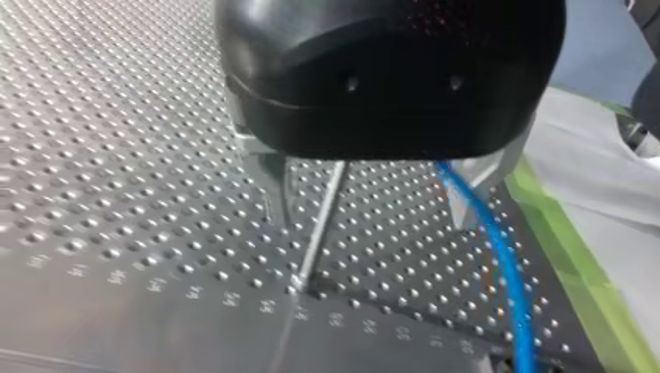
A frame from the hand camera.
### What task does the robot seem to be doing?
Working around a thin post on a perforated board

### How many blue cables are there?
One blue cable

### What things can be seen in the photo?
A black gripper with pale fingers, a metal rod, a blue cable, a metal plate full of holes, green tape and some white sheets.

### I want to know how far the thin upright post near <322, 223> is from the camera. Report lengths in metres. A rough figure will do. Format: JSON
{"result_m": 0.26}

